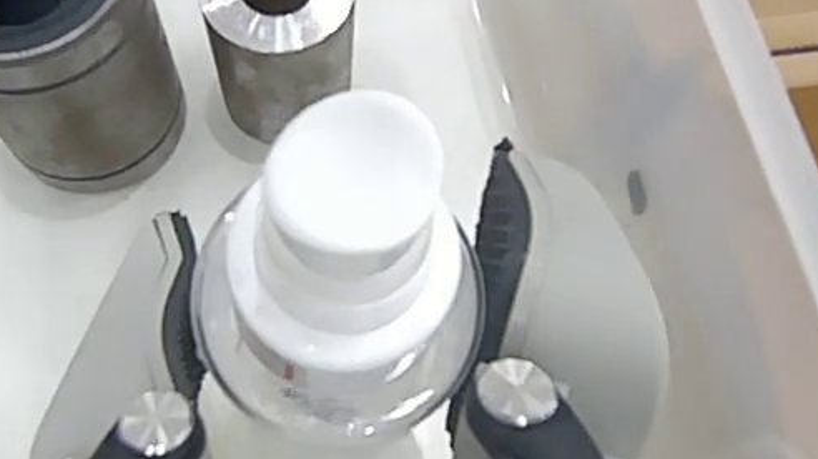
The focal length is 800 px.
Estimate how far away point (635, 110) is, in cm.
16.5
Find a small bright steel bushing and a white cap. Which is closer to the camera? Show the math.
Small bright steel bushing: at (278, 30), depth ≈ 18.6 cm
White cap: at (344, 240), depth ≈ 8.0 cm
Depths: 8.0 < 18.6
Closer: white cap
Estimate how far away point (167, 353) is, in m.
0.101
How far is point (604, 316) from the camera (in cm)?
10.1
